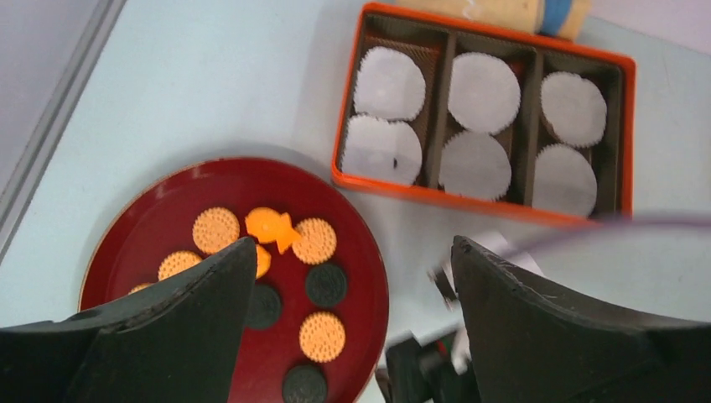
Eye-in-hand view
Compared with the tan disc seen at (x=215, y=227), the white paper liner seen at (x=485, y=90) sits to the right in the photo.
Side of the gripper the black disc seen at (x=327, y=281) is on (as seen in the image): left
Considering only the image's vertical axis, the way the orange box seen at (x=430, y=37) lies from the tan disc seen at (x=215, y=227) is up.
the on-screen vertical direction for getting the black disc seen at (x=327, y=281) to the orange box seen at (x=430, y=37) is up
